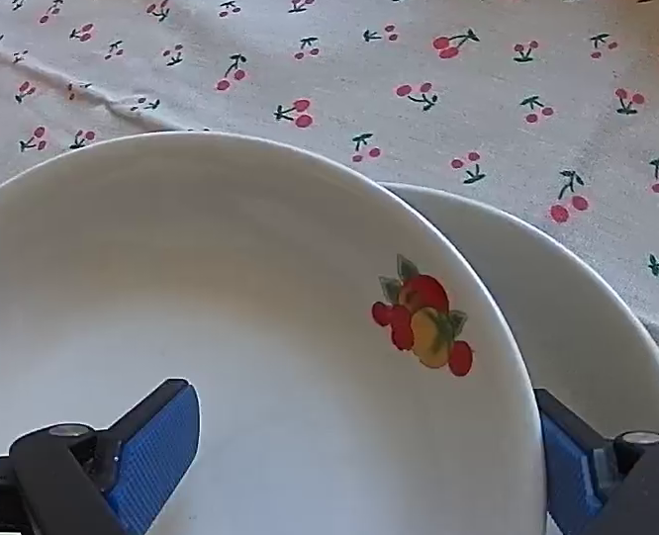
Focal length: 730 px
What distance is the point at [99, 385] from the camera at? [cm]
From where the picture was taken, the point at [99, 385] is about 16.5 cm away.

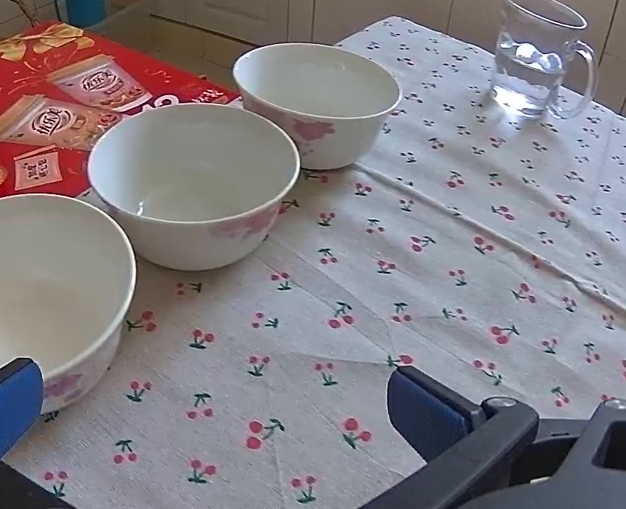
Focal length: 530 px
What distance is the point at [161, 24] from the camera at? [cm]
From where the picture was taken, the point at [161, 24] is about 162.9 cm away.

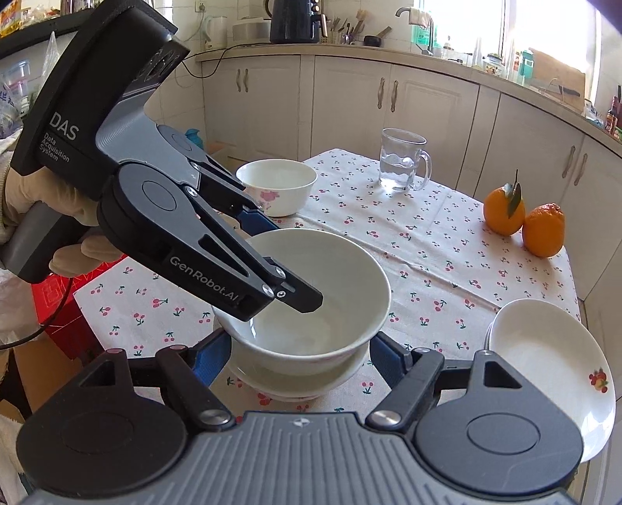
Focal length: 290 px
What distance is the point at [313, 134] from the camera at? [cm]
From where the picture was taken, the point at [313, 134] is about 134.0 cm away.

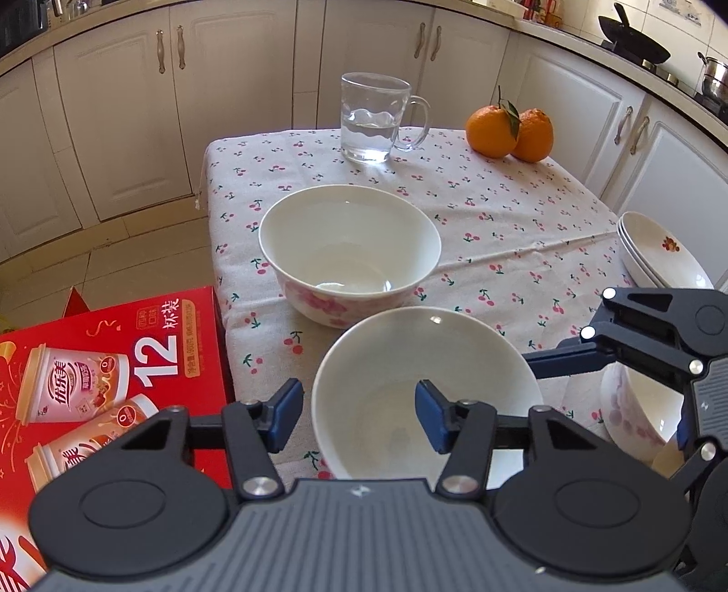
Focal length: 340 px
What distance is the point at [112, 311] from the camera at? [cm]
From where the picture was taken, the point at [112, 311] is about 23.1 cm away.

